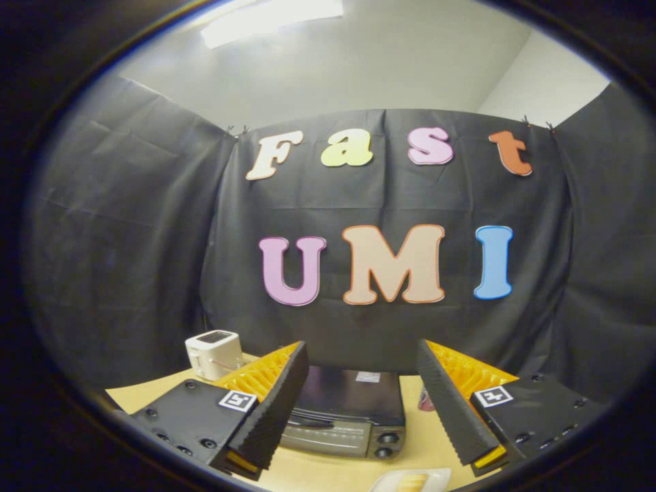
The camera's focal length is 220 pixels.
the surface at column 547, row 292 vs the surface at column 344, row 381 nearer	the surface at column 344, row 381
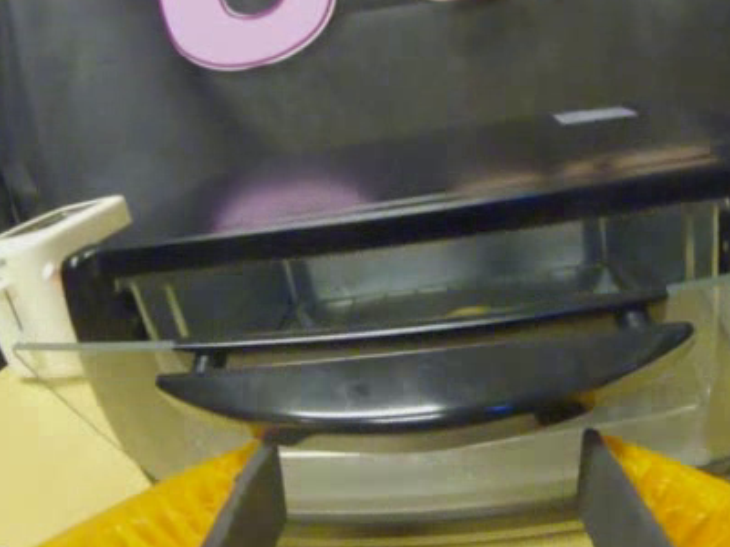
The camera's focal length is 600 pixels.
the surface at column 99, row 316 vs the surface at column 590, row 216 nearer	the surface at column 590, row 216
